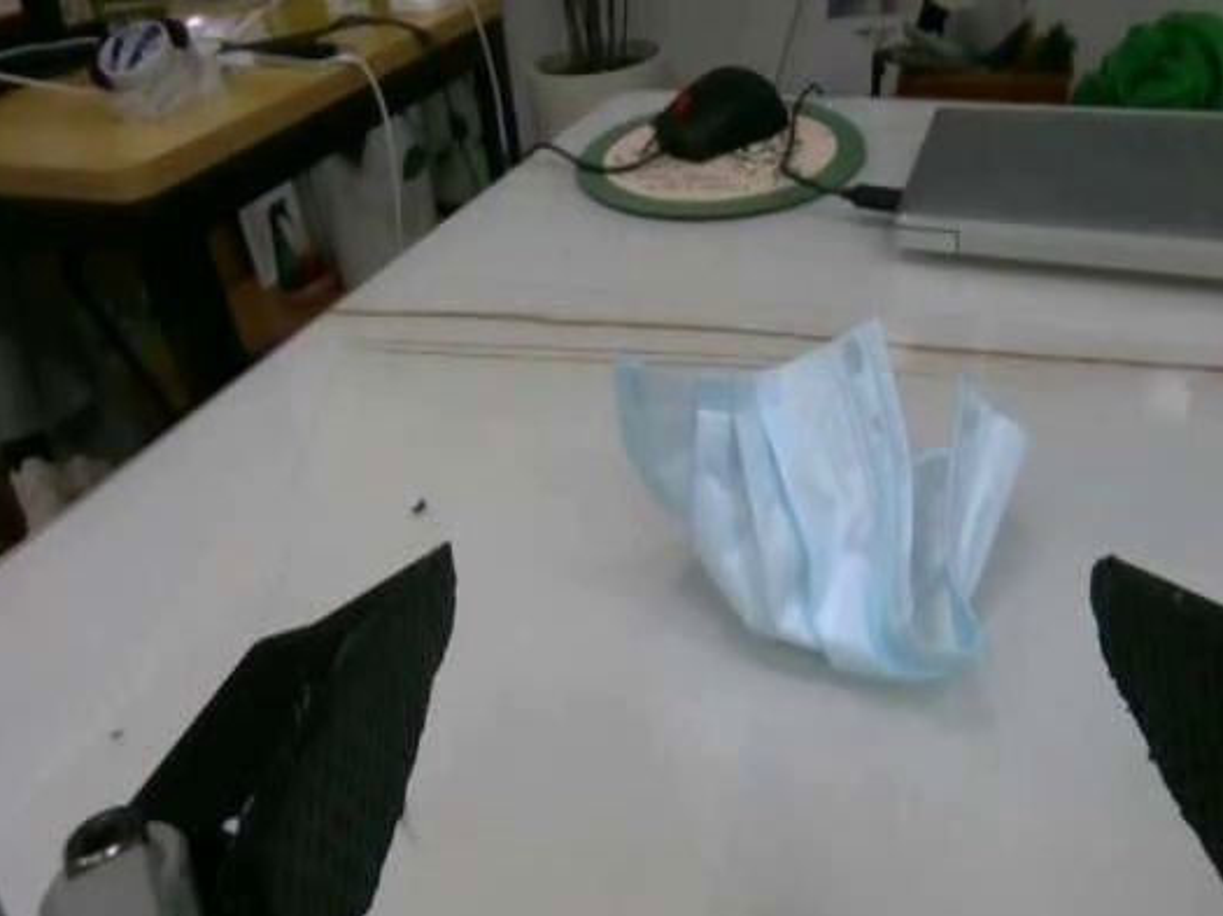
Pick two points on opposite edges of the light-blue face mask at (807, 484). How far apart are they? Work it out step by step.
True size: about 11.9 cm
Edge pixels: (625, 443), (998, 527)
Apparent size = sqrt((998 - 625)^2 + (527 - 443)^2) = 382 px
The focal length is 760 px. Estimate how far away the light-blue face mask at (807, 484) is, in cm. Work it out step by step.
Distance from the camera = focal length * true size / apparent size = 760 * 11.9 / 382 = 23.7 cm
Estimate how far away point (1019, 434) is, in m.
0.24
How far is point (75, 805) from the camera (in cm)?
21.4
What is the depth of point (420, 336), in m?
0.39
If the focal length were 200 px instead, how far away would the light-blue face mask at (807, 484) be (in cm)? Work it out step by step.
Distance from the camera = focal length * true size / apparent size = 200 * 11.9 / 382 = 6.2 cm
